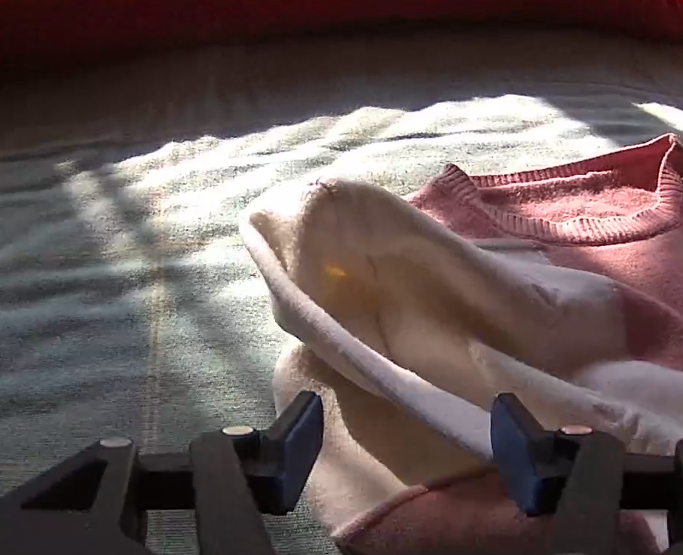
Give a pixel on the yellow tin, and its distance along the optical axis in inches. Not visible
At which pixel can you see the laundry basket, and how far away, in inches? Not found
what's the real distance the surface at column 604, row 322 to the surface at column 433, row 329 Roughly 3.7 inches
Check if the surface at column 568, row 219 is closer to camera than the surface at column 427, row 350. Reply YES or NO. NO
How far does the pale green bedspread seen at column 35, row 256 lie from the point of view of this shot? Roughly 13.5 inches
